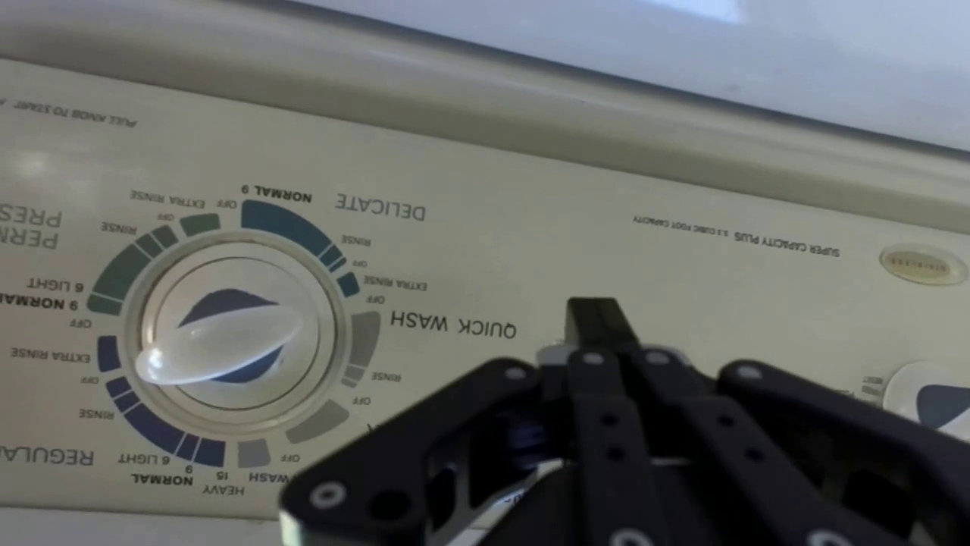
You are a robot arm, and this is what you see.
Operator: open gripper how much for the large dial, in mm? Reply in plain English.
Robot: The estimated width of the large dial is 89 millimetres.
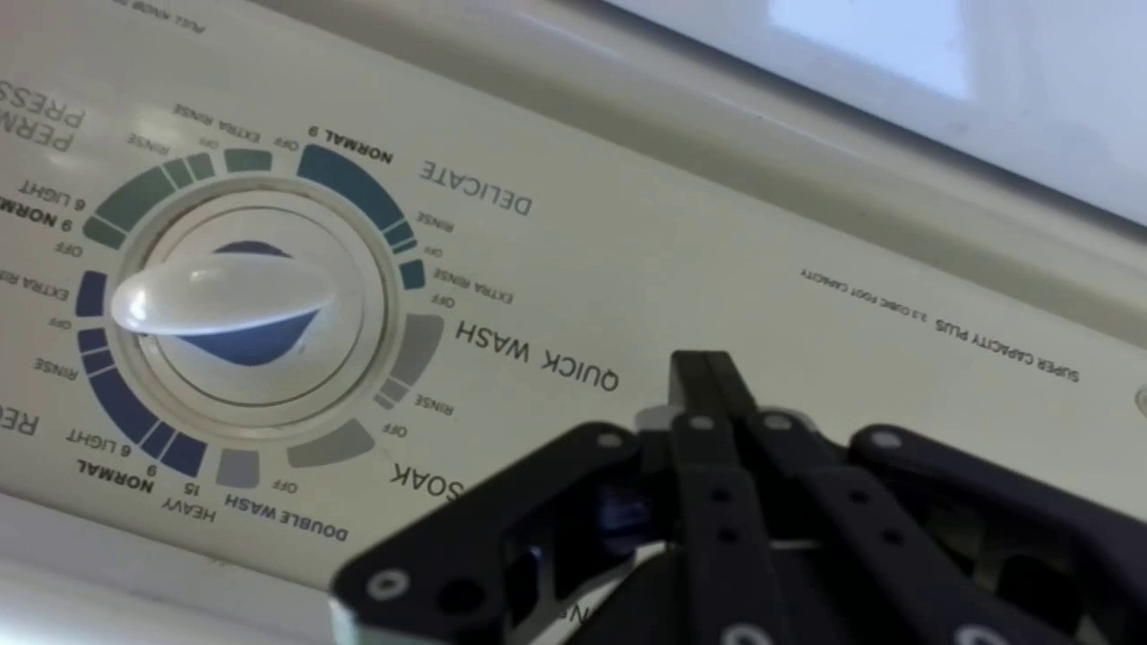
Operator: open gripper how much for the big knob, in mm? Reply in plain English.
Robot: The estimated width of the big knob is 18 millimetres.
